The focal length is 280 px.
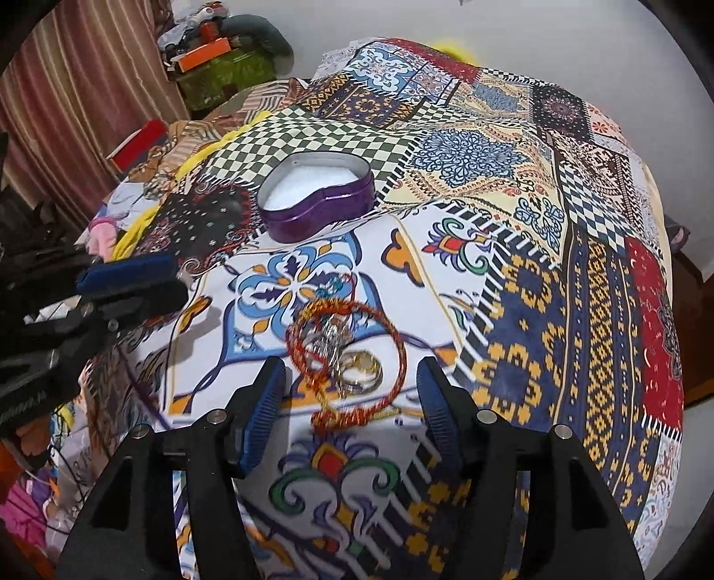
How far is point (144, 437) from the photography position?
57 millimetres

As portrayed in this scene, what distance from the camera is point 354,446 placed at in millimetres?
98

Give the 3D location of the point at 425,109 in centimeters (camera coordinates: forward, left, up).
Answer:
(39.3, -13.7, 32.8)

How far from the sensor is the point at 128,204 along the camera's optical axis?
0.57 metres

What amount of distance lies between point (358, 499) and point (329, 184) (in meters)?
0.23

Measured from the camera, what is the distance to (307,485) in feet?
0.27

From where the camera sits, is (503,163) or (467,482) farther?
(503,163)

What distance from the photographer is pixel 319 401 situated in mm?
111

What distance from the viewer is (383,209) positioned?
0.23 metres

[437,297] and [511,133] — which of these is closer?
[437,297]

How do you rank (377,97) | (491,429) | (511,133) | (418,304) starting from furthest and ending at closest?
(377,97) > (511,133) > (418,304) > (491,429)

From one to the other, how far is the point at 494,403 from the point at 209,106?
180.6 centimetres

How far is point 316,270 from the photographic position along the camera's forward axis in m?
0.16

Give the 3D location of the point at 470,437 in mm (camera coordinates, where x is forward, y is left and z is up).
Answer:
(67, -35, -41)

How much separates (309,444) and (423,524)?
0.06 metres

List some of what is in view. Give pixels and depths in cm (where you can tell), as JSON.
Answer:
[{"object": "red-and-gold bangle", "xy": [402, 359]}, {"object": "bedspread", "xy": [535, 312], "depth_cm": 13.6}, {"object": "purple heart-shaped tin", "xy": [319, 196], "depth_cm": 20.3}]

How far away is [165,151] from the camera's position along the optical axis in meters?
0.69

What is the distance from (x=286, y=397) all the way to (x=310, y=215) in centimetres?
14.4
